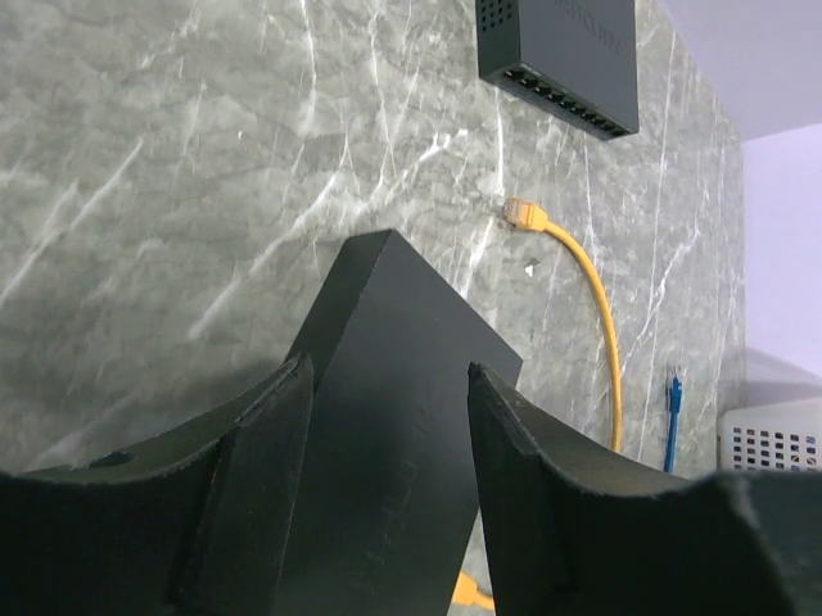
[request] Give the straight-line distance between the yellow plug near column 527, row 214 and the tool tip. Answer in a sentence.
[reply] It measures 15.7 cm.
